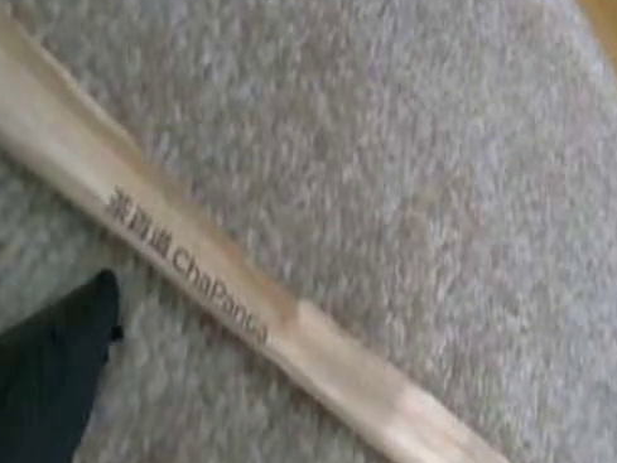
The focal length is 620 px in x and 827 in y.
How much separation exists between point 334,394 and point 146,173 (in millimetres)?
51

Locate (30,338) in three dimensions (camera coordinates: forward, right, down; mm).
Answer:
(89, -40, 12)

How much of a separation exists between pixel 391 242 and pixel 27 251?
0.328 feet

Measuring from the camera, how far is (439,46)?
8.98 inches

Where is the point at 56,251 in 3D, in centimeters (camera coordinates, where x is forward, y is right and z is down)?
(11.2, -4.5, 0.3)

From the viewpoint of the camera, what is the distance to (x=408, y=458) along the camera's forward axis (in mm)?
139

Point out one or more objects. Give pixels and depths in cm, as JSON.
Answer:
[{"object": "stick", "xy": [197, 259], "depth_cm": 11.5}]

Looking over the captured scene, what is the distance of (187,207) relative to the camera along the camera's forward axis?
0.381ft

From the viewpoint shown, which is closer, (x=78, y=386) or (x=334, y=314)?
(x=78, y=386)

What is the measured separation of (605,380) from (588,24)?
7.04 inches

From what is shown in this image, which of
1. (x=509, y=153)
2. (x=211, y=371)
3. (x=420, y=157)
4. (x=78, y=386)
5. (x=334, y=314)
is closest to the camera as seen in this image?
(x=78, y=386)

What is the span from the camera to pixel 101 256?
0.385 ft

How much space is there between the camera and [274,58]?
166 mm

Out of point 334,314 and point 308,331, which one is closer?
point 308,331

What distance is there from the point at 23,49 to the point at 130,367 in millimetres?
44

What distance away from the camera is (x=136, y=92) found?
0.134 metres

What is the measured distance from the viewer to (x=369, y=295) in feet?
0.537

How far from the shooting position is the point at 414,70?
0.696 ft
